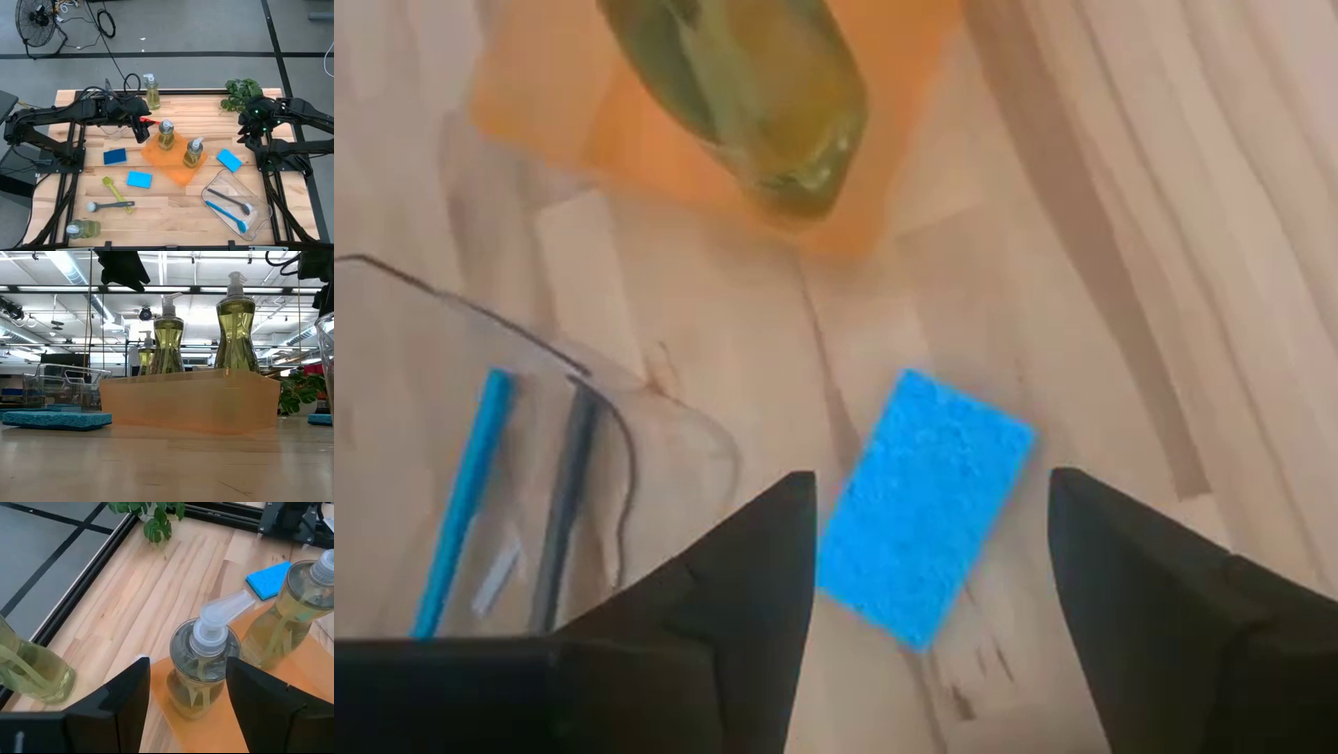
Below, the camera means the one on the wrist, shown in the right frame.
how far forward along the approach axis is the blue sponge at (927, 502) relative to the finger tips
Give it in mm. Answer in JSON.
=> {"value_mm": 156}
